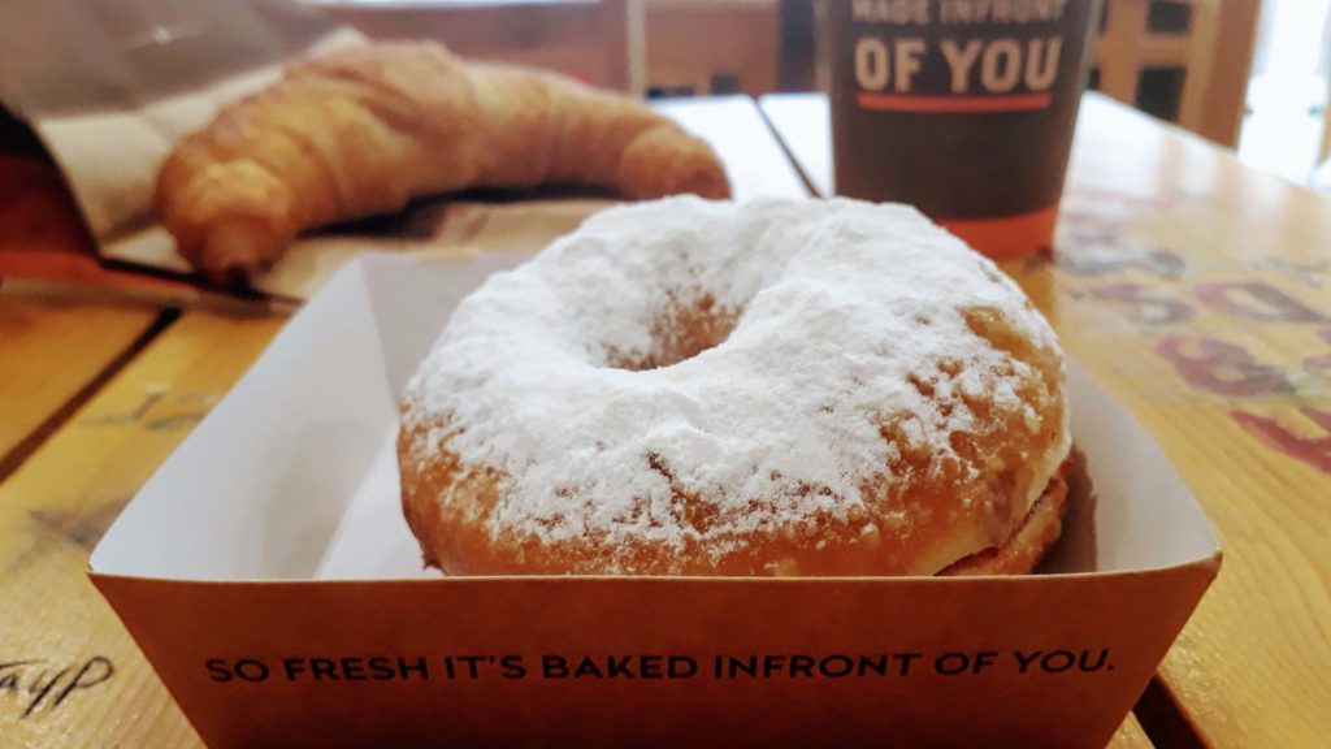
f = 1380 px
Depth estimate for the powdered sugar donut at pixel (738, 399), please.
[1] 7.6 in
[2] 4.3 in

1

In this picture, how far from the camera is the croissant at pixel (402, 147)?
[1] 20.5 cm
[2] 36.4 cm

2

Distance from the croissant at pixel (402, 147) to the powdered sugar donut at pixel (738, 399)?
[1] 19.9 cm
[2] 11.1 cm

1

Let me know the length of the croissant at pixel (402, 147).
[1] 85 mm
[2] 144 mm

2

